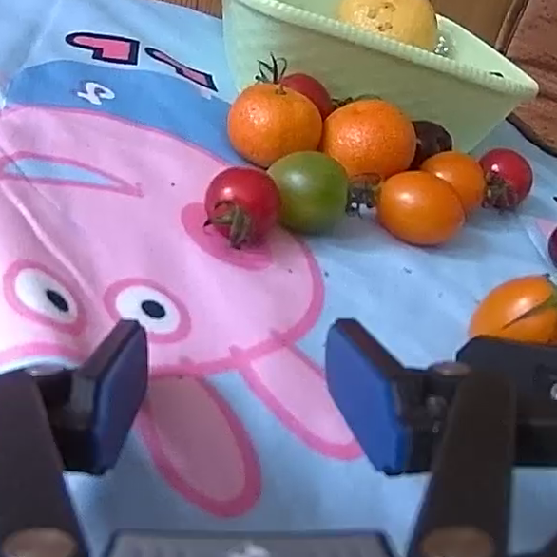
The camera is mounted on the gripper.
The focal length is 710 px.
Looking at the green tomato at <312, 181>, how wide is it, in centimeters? About 2.4 cm.
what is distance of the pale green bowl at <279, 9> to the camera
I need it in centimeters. About 30.4 cm.
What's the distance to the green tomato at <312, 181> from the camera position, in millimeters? About 242 mm.
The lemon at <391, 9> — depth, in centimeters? About 42.0 cm.
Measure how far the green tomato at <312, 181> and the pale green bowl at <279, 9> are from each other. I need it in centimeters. About 9.7 cm.
